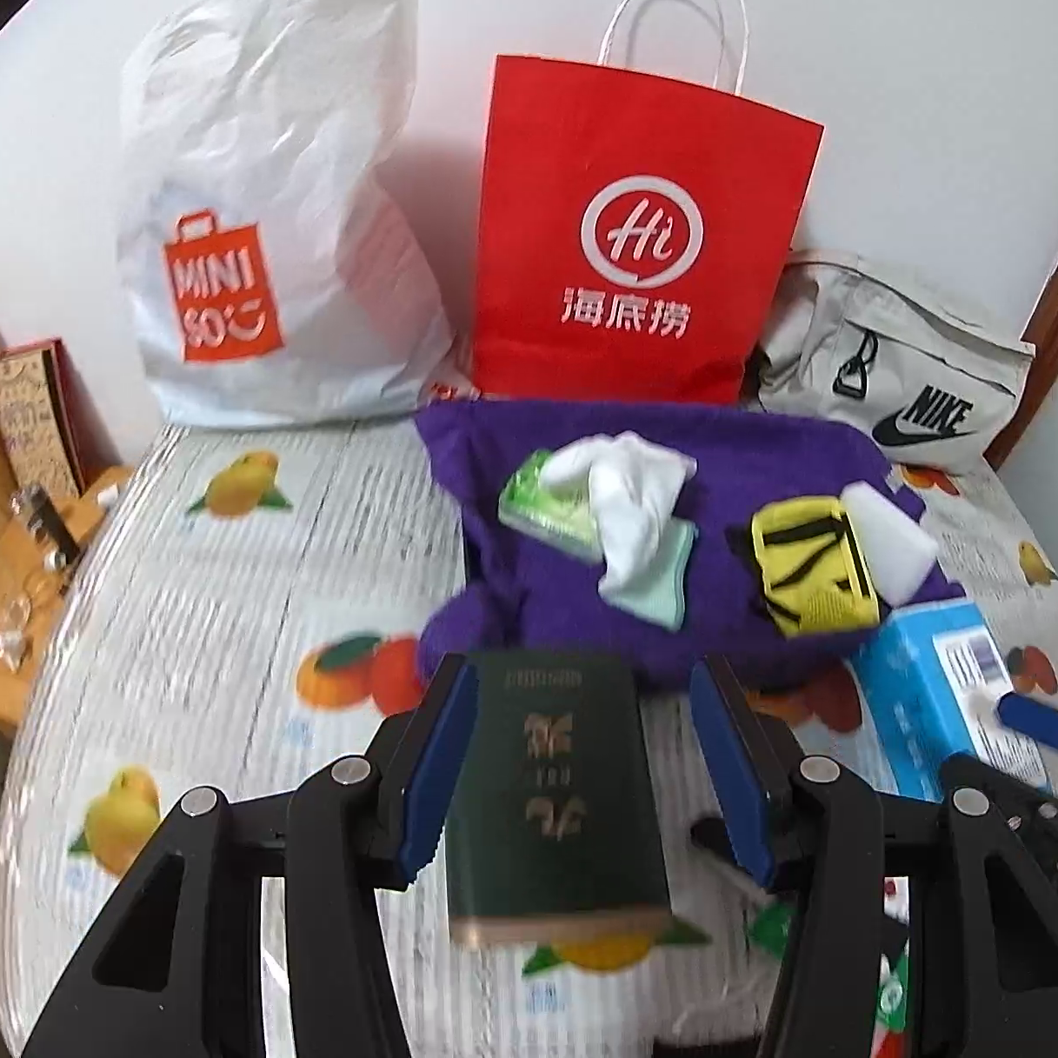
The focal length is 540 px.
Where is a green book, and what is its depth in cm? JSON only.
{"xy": [551, 816], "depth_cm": 17.0}
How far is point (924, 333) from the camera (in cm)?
38.9
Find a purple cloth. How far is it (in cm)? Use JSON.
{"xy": [528, 593], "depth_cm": 30.1}
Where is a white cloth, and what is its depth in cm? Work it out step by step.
Location: (634, 479)
Edge pixels: (598, 435), (658, 549)
Size in pixels = √((658 − 598)² + (549 − 435)²) = 129 px
Actual size ≈ 6.7 cm
Distance = focal length × actual size ÷ size in pixels = 540 × 6.7 ÷ 129 = 28.0 cm
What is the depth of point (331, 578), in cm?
28.6
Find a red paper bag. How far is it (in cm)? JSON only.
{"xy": [638, 200], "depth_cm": 30.9}
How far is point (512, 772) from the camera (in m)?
0.179
